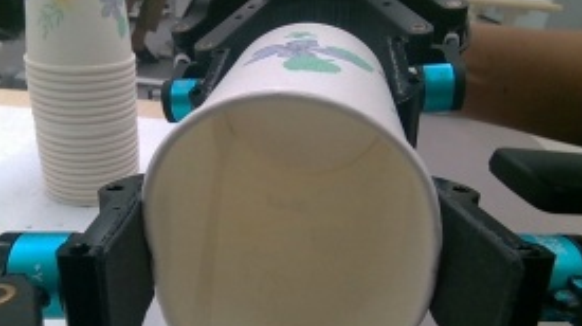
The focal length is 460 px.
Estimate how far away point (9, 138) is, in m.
0.433
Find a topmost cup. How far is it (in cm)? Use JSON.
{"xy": [77, 20], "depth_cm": 27.3}
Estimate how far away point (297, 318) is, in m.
0.095
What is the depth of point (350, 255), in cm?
9.1
